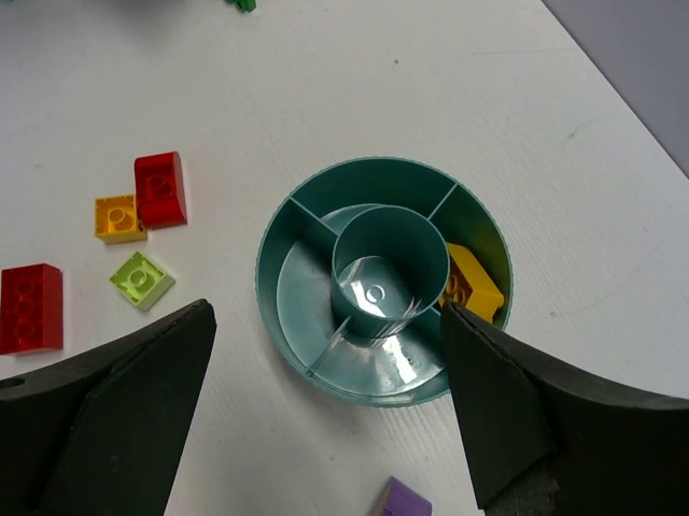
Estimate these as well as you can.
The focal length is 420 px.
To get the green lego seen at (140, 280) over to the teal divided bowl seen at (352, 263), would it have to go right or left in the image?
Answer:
right
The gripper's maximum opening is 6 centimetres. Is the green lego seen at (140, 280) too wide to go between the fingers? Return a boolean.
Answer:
false
